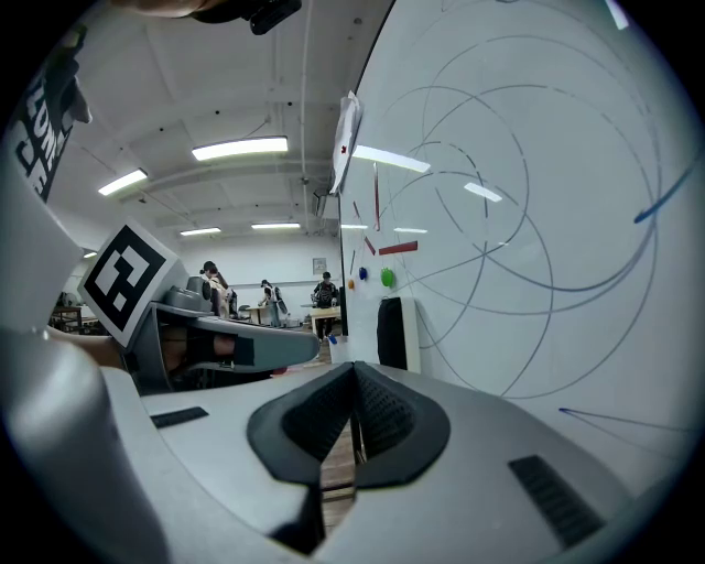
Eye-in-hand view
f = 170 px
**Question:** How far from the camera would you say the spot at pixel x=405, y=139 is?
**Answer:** 17.4 centimeters.

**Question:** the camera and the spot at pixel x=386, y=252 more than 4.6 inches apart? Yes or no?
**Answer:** Yes.

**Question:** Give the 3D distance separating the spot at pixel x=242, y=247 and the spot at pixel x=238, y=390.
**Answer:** 550.3 centimeters.

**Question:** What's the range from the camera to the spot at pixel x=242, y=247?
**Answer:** 437.4 centimeters.

